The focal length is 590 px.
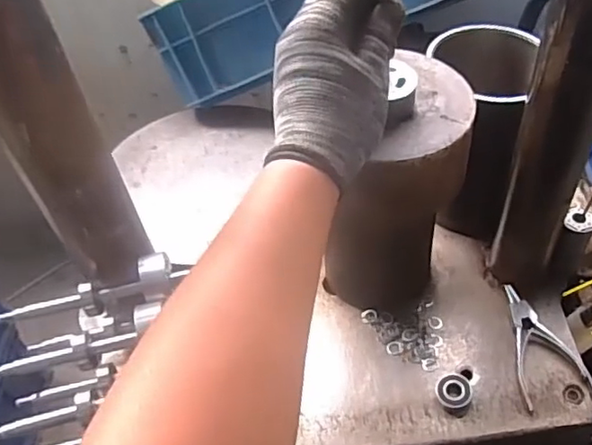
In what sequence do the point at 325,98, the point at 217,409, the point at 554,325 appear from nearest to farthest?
the point at 217,409 → the point at 325,98 → the point at 554,325

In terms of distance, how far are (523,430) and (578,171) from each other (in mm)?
239

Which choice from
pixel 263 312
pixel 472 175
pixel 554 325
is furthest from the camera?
pixel 472 175

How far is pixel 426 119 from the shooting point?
45.7cm

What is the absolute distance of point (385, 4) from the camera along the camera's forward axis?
406mm

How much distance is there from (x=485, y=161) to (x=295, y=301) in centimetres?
35.9

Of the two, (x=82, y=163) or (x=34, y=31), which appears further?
(x=82, y=163)

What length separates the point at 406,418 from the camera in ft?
1.685

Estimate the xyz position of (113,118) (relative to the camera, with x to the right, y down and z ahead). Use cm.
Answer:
(-31.5, -18.3, 115.9)

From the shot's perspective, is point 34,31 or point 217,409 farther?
point 34,31

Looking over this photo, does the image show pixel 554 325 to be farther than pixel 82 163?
Yes

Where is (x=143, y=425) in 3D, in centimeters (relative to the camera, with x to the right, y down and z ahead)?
(-6.1, 8.5, 25.5)

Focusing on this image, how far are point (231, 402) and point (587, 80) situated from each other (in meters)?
0.339

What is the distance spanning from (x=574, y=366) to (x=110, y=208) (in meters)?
0.442

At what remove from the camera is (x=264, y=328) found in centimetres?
30.2

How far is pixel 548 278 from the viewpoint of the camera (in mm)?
585

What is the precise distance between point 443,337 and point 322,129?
0.936 ft

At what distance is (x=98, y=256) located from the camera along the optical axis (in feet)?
1.779

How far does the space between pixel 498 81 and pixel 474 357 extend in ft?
0.984

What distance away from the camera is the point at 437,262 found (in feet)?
2.068

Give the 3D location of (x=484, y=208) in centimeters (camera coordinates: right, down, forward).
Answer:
(20.9, -1.6, 62.4)

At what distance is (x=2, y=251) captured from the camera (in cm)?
136.3

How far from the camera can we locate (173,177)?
2.419 ft
